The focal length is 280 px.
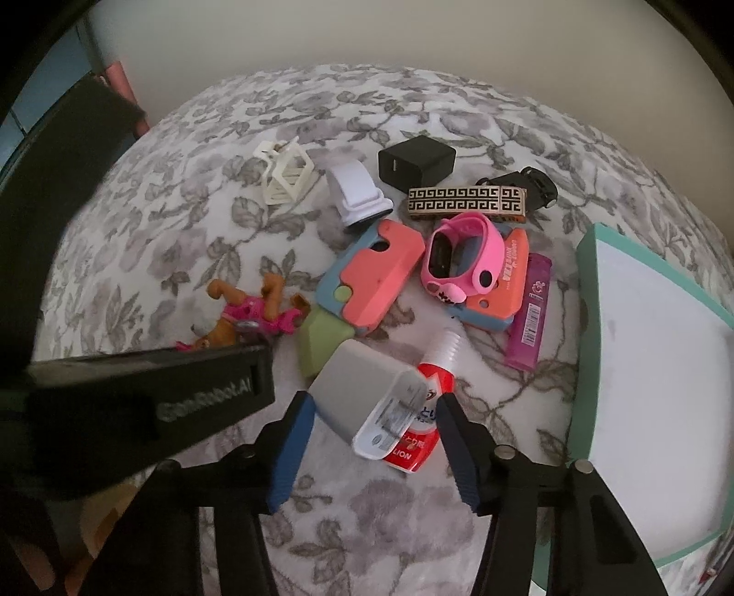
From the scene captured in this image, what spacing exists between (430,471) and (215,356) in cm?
11.7

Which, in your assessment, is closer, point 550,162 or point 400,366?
point 400,366

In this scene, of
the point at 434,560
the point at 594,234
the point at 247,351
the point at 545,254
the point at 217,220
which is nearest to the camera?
the point at 247,351

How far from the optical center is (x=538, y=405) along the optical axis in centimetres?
13.5

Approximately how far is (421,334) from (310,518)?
0.12 m

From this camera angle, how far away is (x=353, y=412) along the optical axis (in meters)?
0.11

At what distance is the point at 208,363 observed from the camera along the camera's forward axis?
0.191ft

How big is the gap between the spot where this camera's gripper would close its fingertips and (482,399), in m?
0.06

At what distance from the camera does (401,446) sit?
0.12 metres

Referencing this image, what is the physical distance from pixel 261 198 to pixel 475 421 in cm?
23.2

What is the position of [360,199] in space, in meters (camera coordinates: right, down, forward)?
(-0.006, -0.069, 0.147)

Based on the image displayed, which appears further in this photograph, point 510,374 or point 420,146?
point 420,146

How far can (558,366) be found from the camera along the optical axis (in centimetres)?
14.2

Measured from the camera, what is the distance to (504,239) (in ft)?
0.51

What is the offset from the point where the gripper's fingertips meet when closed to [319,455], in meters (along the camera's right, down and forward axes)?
(-0.029, 0.033, 0.006)

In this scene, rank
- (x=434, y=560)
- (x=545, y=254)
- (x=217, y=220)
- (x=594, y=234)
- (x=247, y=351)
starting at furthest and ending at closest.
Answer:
(x=217, y=220)
(x=545, y=254)
(x=594, y=234)
(x=434, y=560)
(x=247, y=351)

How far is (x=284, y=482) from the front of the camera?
72 mm

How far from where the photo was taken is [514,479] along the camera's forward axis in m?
0.06

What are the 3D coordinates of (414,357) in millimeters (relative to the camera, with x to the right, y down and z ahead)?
(23, 19, 152)

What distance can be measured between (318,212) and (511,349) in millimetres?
163

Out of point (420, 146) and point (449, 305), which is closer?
point (449, 305)

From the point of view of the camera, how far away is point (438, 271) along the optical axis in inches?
6.16

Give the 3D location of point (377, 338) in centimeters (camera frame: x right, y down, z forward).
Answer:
(0.3, 0.8, 15.8)

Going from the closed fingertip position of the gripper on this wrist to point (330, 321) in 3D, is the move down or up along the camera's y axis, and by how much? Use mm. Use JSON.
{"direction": "up", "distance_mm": 37}

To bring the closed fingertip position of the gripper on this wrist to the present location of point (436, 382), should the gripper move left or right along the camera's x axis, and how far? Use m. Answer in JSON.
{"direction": "right", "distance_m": 0.029}

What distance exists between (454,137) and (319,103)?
7.76 inches

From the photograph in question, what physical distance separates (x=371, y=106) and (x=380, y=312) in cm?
28.5
